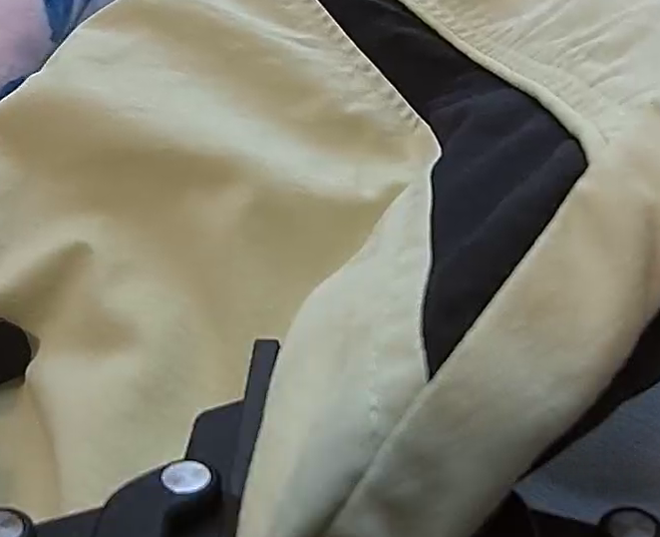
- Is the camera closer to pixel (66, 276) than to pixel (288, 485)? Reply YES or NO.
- NO.
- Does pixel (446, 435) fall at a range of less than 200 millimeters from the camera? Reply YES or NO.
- YES.
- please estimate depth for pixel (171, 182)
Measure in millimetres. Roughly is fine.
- Approx. 180 millimeters.
